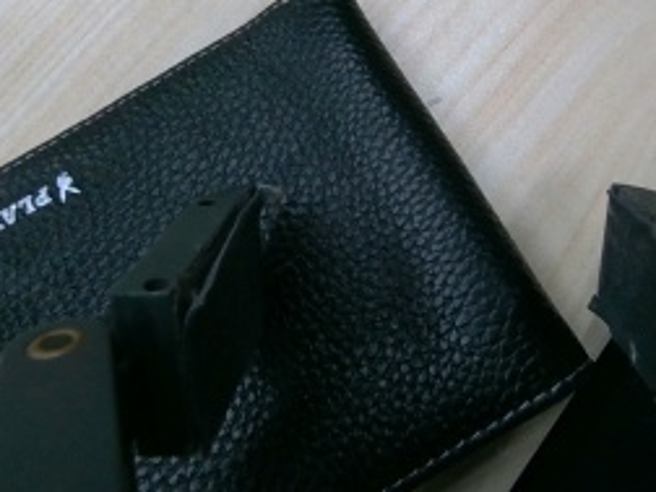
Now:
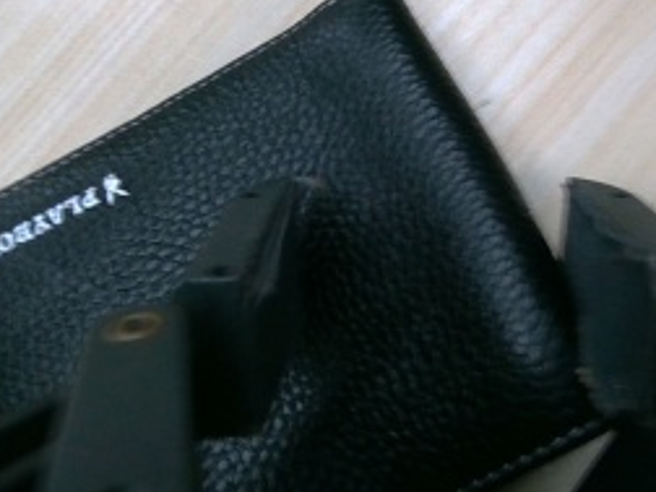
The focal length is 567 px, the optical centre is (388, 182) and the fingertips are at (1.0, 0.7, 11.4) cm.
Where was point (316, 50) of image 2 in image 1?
[269, 48]
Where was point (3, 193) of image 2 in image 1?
out of view
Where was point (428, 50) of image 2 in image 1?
[381, 51]
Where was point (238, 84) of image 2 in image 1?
[191, 81]
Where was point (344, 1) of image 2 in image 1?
[297, 1]
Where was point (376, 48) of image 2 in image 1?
[329, 47]
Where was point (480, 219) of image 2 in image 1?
[432, 209]
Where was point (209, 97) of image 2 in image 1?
[162, 94]
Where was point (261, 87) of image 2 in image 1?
[214, 83]
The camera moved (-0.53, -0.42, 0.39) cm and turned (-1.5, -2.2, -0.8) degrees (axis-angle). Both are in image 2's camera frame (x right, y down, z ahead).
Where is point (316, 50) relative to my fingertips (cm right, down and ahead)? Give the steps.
Same point in image 1: (269, 48)
Lens distortion: small
Without the rotation = (269, 48) rotated by (1.5, 2.2, 0.8) degrees = (293, 32)
Shift in x = 293 − 316 = -23 px
Pixels from centre = 293 − 388 = -95 px
Depth = (focal length × move right − pixels from centre × move ahead) / shift = (567 × (-0.53) − (-95) × 0.39) / (-23) = (-300.51 − (-37.05)) / (-23) = -263.46 / (-23) = 11.5 cm
Right of the camera = (x − centre x) × depth / focal length = (316 − 388) × 11.5 / 567 = -1.5 cm
Down from the camera = (y − centre y) × depth / focal length = (50 − 182) × 11.5 / 567 = -2.7 cm
Offset = (right, down, depth) − fingertips = (-1.5, -2.7, 11.5) − (1.0, 0.7, 11.4) = (-2.5, -3.4, 0.1) cm
Would the fingertips close on that exact spot? no
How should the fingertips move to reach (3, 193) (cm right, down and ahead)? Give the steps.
Same point in image 1: out of view, so can't triangulate
Depth by eye ≈ 12.1 cm
Right of the camera = (x − centre x) × depth / focal length = (3 − 388) × 12.1 / 567 = -8.2 cm
Down from the camera = (y − centre y) × depth / focal length = (193 − 182) × 12.1 / 567 = 0.2 cm
Offset = (right, down, depth) − fingertips = (-8.2, 0.2, 12.1) − (1.0, 0.7, 11.4) = (-9.2, -0.5, 0.7) cm
Would the fingertips close on that exact spot? no
